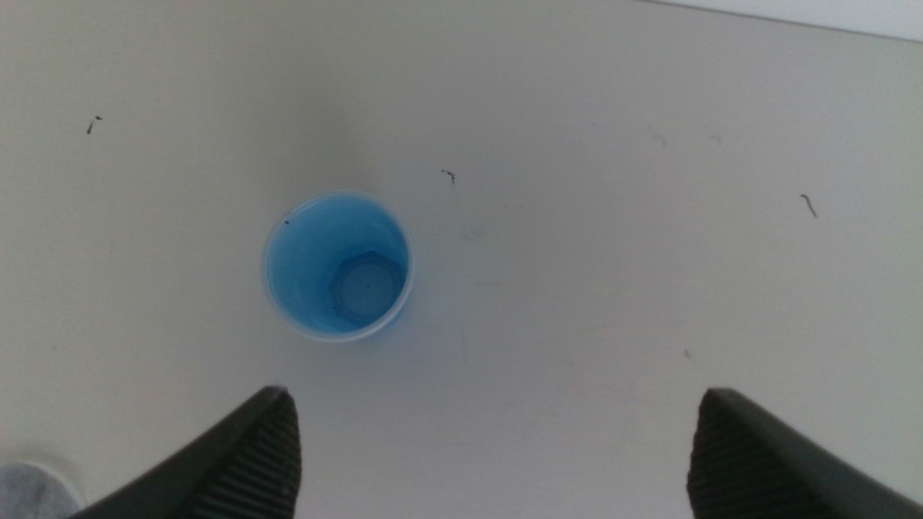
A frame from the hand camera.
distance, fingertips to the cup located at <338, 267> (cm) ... 27.2
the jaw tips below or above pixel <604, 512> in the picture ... above
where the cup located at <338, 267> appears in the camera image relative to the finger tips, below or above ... above
